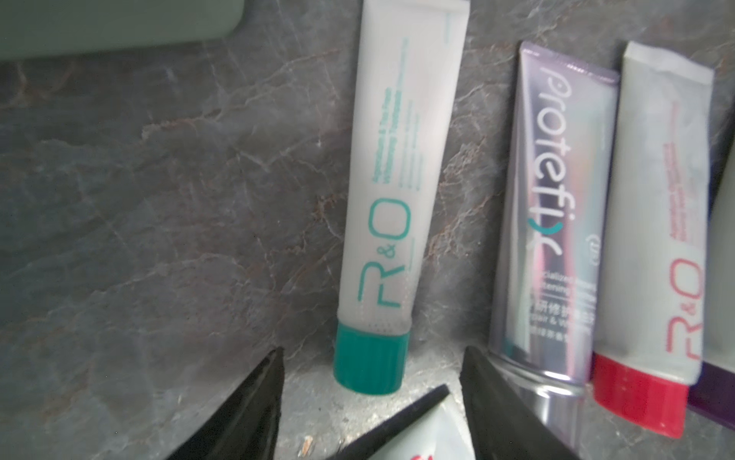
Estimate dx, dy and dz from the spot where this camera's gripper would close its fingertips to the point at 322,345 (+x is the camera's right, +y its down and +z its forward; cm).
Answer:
(-2.0, -0.1, 1.7)

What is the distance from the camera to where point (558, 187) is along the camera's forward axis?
0.344ft

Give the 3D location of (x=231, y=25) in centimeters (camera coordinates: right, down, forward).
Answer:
(-5.6, -7.6, 10.4)

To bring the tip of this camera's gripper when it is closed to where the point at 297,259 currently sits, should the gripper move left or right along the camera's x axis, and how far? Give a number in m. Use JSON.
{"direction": "left", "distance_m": 0.031}

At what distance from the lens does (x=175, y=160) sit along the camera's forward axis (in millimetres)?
107

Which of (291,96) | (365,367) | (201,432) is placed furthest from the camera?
(291,96)

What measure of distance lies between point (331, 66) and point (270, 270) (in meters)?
0.088

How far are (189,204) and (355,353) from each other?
0.088 m

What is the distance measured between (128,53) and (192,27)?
30mm

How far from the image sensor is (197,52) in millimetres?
109

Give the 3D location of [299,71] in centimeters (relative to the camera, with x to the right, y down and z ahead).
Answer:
(-3.1, -6.3, 11.3)

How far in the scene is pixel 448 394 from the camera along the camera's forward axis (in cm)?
11.6

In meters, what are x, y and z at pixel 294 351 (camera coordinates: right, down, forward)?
(-0.032, 0.051, 0.111)

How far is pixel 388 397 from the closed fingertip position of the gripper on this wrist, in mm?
30

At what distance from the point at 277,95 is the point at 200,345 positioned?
0.344ft

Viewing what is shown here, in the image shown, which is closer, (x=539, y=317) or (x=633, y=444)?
(x=539, y=317)

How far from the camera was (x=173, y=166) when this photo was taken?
4.23 inches

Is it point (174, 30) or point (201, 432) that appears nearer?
point (201, 432)

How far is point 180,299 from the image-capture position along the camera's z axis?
10.7 cm

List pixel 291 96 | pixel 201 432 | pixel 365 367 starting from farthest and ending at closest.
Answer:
1. pixel 291 96
2. pixel 365 367
3. pixel 201 432

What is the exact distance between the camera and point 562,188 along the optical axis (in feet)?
0.343

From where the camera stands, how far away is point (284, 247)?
11.1cm

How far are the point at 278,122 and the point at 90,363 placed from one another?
120mm

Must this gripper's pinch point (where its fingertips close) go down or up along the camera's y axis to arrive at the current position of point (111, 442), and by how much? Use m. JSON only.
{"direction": "down", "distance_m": 0.032}

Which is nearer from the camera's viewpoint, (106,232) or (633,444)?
(106,232)

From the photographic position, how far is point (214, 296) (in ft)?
0.355

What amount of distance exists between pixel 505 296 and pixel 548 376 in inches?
1.11
